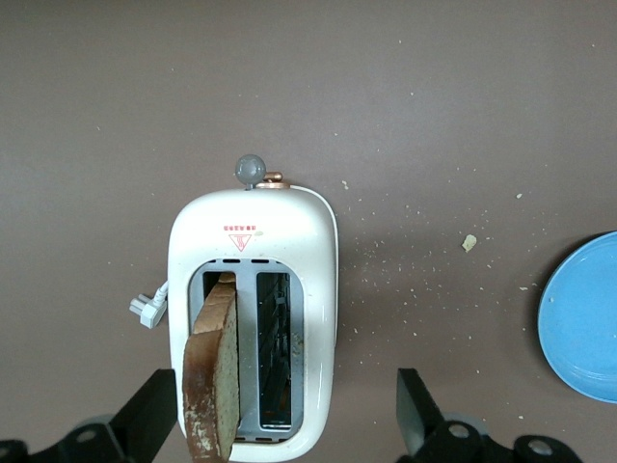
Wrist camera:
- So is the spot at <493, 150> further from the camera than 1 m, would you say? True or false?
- false
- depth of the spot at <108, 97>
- about 0.431 m
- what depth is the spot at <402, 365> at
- about 0.452 m
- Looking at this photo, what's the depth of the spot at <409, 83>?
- about 0.409 m
